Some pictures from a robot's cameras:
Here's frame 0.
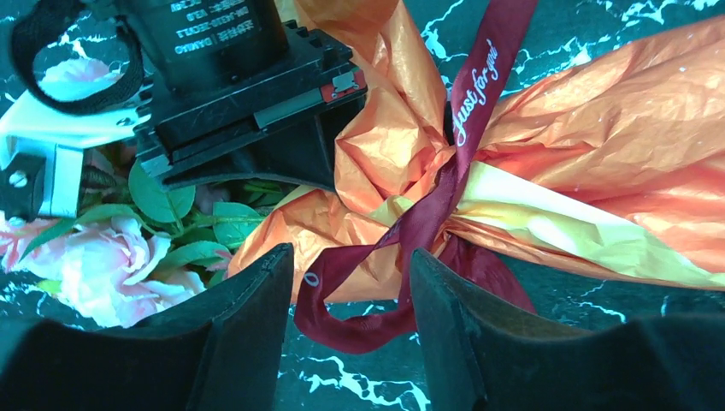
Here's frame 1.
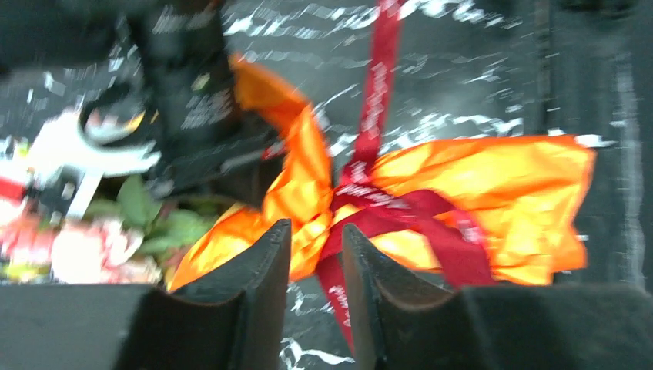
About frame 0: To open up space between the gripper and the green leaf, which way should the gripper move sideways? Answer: right
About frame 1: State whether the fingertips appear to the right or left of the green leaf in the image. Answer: right
